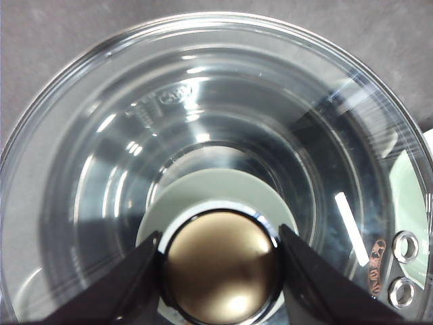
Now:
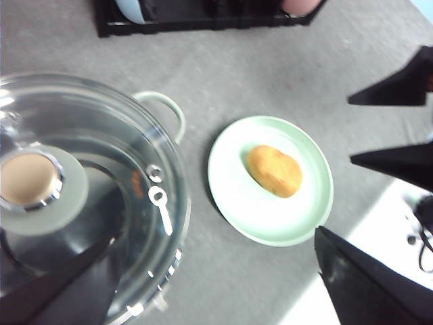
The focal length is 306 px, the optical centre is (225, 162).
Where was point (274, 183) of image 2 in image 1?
out of view
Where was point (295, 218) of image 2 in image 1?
out of view
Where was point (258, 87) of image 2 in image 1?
out of view
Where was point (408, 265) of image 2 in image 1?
out of view
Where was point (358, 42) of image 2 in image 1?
out of view
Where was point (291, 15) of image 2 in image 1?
out of view
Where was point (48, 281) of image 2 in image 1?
on the gripper
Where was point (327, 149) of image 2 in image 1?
out of view
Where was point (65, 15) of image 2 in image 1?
out of view
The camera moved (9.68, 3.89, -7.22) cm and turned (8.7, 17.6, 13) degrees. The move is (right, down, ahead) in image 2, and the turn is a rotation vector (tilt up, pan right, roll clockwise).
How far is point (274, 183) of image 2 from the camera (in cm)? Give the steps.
Same point in image 1: out of view, so can't triangulate
Depth by eye ≈ 44.7 cm
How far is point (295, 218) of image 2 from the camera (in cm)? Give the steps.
Same point in image 1: out of view, so can't triangulate
Depth by eye ≈ 47.4 cm
